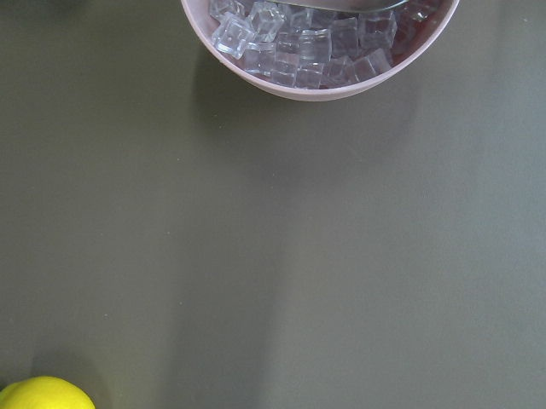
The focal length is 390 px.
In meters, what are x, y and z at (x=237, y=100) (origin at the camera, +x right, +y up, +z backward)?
(-0.034, 0.095, -0.367)

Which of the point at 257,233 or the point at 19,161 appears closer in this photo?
the point at 257,233

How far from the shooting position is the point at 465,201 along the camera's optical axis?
0.342m

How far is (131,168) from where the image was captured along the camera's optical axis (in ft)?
1.221

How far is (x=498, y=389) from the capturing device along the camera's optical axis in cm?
32.8

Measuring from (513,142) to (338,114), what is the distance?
153 mm

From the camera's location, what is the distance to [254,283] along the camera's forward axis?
0.354 meters

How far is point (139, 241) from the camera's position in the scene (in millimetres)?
367

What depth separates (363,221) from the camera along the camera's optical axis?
0.349m

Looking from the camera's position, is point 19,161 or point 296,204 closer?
point 296,204

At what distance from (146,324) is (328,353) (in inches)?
6.56

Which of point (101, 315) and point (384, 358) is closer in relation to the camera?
point (384, 358)

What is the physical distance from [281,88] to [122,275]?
0.228m

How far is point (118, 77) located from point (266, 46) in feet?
0.519

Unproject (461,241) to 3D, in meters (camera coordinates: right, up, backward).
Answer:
(0.161, -0.033, -0.340)

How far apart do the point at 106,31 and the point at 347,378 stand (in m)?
0.394

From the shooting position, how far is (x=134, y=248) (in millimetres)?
367

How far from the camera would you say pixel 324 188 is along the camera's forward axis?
35.4cm

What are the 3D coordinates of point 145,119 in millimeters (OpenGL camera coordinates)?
(-122, 79, -374)

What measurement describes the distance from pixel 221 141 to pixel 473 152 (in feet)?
0.735

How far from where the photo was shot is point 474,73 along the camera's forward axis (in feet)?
1.144
